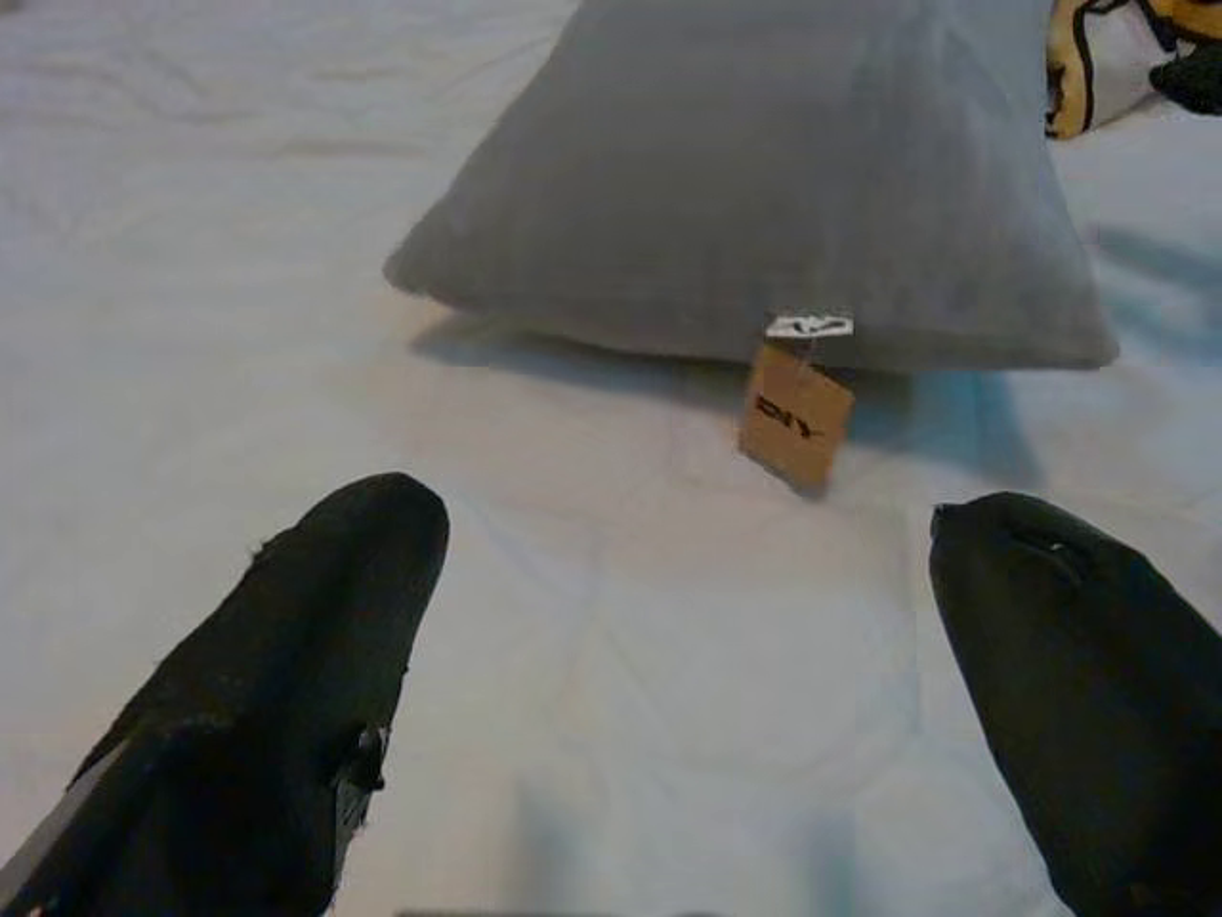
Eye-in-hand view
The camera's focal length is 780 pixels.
From where the picture was taken, the brown tag at pixel (797, 415) is about eleven inches away.
